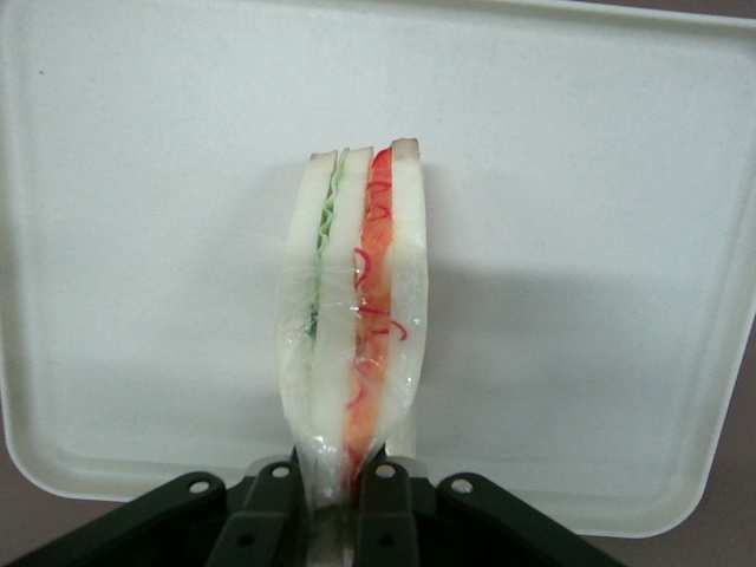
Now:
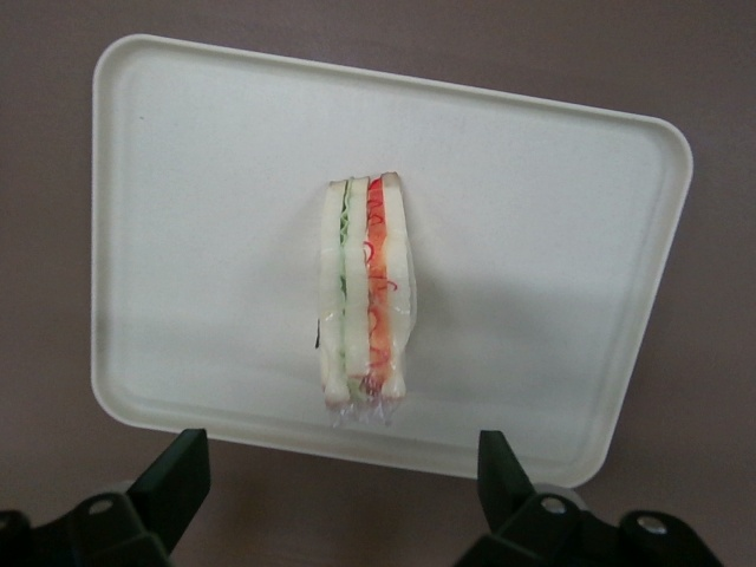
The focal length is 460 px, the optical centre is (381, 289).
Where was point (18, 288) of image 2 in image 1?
out of view
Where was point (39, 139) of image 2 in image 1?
out of view
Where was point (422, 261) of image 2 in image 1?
[444, 247]
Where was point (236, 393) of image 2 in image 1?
[208, 443]
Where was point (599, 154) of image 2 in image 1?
[681, 82]
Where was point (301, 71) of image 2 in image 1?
out of view
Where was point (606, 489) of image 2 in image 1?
[702, 530]
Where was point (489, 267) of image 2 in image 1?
[537, 250]
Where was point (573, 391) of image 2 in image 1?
[654, 407]
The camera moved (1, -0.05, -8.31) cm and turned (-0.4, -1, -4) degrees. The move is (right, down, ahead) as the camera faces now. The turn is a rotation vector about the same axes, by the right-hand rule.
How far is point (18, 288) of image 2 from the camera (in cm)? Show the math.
Match in image 1: out of view, so can't triangulate
Depth by eye ≈ 32.6 cm
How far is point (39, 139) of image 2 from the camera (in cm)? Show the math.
Match in image 1: out of view, so can't triangulate
Depth by eye ≈ 30.2 cm
